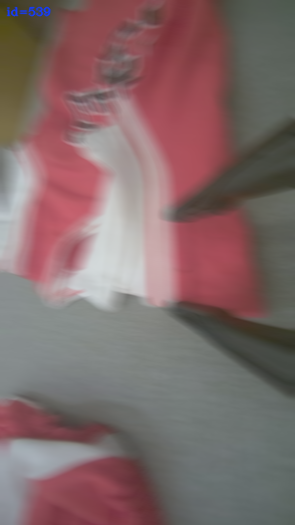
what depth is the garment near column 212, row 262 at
About 10.8 centimeters.

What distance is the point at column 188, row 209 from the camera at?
About 9.1 centimeters.

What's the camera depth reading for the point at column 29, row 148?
About 22.7 centimeters.

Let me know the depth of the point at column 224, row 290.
About 10.4 centimeters.

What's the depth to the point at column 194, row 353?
About 11.6 centimeters.

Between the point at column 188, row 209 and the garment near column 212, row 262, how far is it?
About 3.3 centimeters.

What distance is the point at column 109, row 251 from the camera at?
About 14.0 centimeters.

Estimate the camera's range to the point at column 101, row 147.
About 13.8 centimeters.

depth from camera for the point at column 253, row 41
About 13.7 centimeters.

